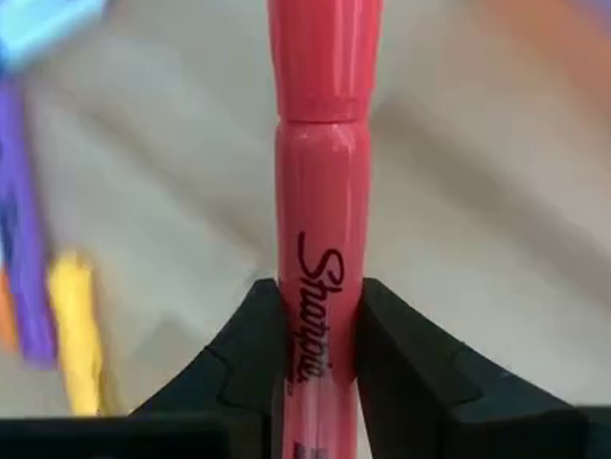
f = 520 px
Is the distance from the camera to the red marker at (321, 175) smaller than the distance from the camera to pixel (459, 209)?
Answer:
Yes
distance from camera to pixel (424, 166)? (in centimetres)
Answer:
I'd say 21.3 centimetres.
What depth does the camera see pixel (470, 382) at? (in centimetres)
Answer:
Close to 6.6 centimetres.
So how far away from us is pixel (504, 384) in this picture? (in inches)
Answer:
Close to 2.6 inches.
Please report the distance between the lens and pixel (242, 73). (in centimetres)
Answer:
Roughly 21.3 centimetres.
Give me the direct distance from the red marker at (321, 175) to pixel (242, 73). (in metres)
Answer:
approx 0.140 metres
